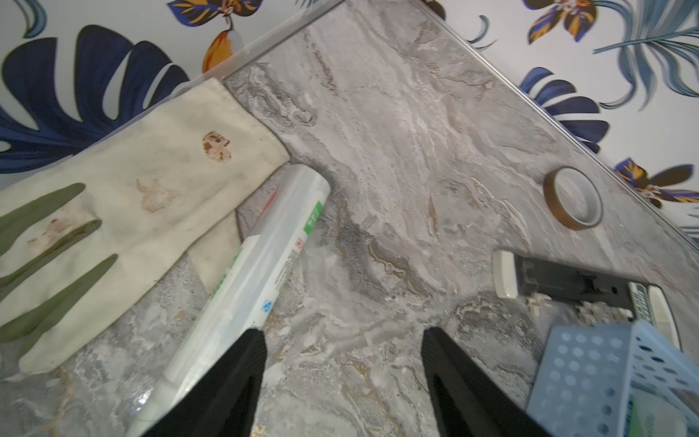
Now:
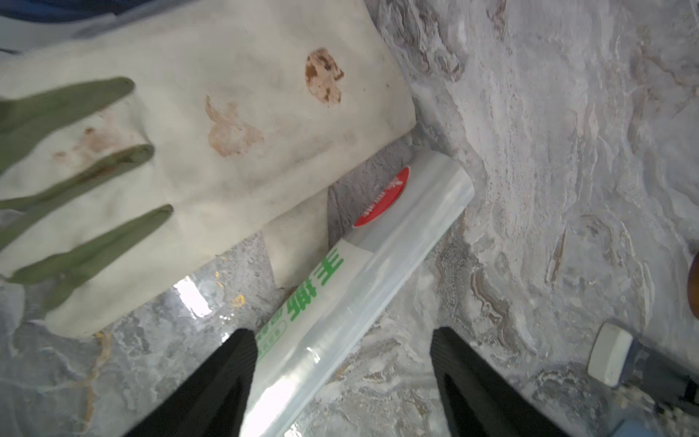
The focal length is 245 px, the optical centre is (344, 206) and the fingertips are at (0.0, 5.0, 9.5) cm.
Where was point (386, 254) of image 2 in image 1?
[274, 237]
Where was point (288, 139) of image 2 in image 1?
[198, 189]
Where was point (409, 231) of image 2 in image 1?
[289, 219]
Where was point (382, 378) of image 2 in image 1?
[317, 350]
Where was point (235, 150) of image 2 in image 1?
[160, 206]
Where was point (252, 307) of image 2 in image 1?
[191, 318]
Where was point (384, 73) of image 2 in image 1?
[257, 133]
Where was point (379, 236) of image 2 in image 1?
[270, 228]
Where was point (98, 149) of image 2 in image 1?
[61, 230]
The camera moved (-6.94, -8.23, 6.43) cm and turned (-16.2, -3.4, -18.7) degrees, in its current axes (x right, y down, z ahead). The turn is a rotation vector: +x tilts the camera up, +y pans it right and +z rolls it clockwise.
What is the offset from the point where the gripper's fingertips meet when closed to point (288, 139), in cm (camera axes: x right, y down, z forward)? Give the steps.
Same point in image 1: (198, 189)
Lens distortion: small
Corrected for the turn = (198, 189) rotated by (16.2, 3.4, 18.7) degrees = (230, 71)
Disparity in y = 71 - 139 = -68 px
Pixels from centre = 71 - 206 = -135 px
Depth = (focal length · move down - pixels from centre · move ahead) / disparity = (245 · (-8.23) - (-135) · 6.43) / (-68) = (-2016.35 - (-868.05)) / (-68) = -1148.3 / (-68) = 16.9 cm
Right of the camera ≈ -3.9 cm
Down from the camera ≈ -4.3 cm
Offset = (right, down, depth) - fingertips = (-3.9, -4.3, 16.9) - (0.0, 5.0, 9.5) = (-3.9, -9.3, 7.4) cm
Between the fingers? no
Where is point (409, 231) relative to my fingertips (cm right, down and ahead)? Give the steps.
Same point in image 1: (289, 219)
Lens distortion: small
Corrected for the turn = (289, 219) rotated by (16.2, 3.4, 18.7) degrees = (312, 134)
Disparity in x = 312 - 409 = -97 px
Pixels from centre = 312 - 344 = -32 px
Depth = (focal length · move right - pixels from centre · move ahead) / disparity = (245 · (-6.94) - (-32) · 6.43) / (-97) = (-1700.3 - (-205.76)) / (-97) = -1494.54 / (-97) = 15.4 cm
Right of the camera = (x - centre x) · depth / focal length = (409 - 344) · 15.4 / 245 = 4.1 cm
Down from the camera = (y - centre y) · depth / focal length = (231 - 206) · 15.4 / 245 = 1.6 cm
Offset = (right, down, depth) - fingertips = (4.1, 1.6, 15.4) - (0.0, 5.0, 9.5) = (4.1, -3.4, 5.9) cm
Between the fingers? no
